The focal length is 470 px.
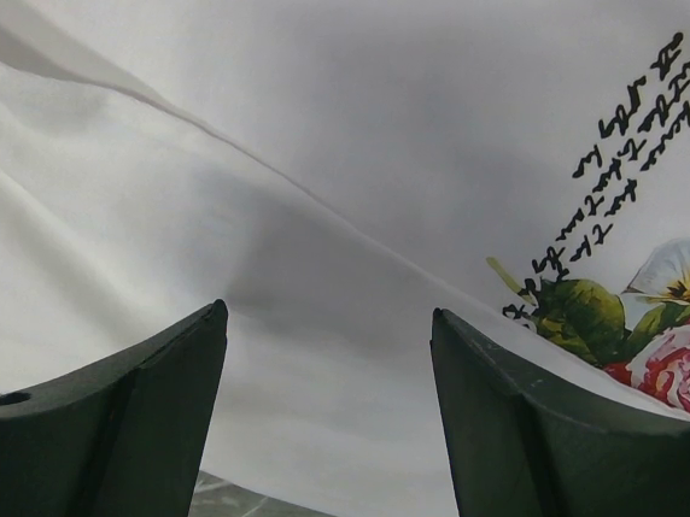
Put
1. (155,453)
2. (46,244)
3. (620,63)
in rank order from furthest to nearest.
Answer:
(46,244) > (620,63) > (155,453)

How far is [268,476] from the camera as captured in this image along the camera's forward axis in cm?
21.1

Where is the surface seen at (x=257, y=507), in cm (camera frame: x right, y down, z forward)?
(-4.1, 11.8, 22.1)

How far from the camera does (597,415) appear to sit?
2.69 inches

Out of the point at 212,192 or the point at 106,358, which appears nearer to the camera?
the point at 106,358

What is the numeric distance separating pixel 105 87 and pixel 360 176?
0.078 m

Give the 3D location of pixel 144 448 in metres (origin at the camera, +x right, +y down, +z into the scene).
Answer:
(-0.039, 0.037, 0.091)

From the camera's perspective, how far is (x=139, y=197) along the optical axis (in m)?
0.150

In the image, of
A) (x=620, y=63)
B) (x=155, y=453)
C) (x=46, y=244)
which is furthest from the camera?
(x=46, y=244)

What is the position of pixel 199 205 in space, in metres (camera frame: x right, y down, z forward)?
(-0.047, -0.017, 0.152)

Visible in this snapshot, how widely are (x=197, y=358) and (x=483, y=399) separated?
2.80 inches

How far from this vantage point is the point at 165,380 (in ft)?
0.333

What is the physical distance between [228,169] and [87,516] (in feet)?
0.330

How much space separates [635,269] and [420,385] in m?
0.090

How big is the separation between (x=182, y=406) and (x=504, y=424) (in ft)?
0.241

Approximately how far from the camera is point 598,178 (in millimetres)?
152

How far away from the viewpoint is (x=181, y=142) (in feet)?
0.469

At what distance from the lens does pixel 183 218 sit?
6.06 inches

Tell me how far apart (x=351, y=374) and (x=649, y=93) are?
5.41 inches

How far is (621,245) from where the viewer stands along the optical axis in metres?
0.163

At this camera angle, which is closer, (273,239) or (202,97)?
(202,97)

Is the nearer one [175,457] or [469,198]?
[175,457]

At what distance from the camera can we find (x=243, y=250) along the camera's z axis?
0.524 ft
